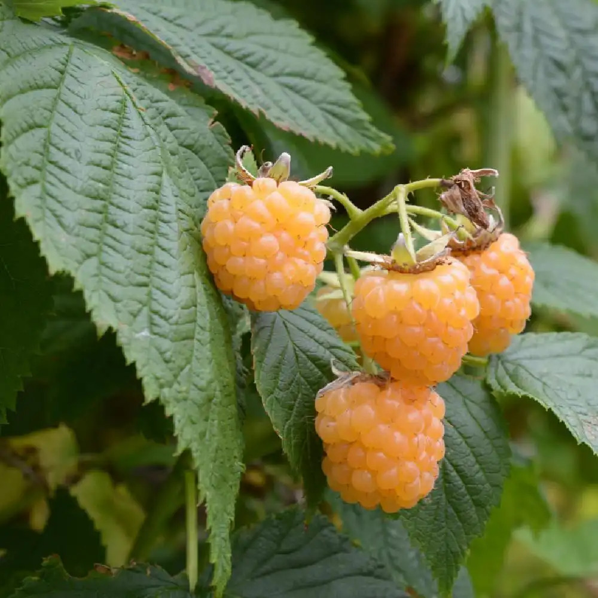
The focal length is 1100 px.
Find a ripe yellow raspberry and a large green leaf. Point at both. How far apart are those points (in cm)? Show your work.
Ripe yellow raspberry: pixel (380, 441), depth ≈ 16.2 cm
Large green leaf: pixel (462, 479), depth ≈ 18.4 cm
Offset in the image plane ≈ 1.8 cm
Depth offset = 18.4 − 16.2 = 2.2 cm
Straight-line distance = √(offset in the image plane² + depth offset²) = √(1.8² + 2.2²) = 2.8 cm
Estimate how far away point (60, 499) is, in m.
0.226
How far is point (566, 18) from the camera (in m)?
0.241
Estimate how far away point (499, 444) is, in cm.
18.9
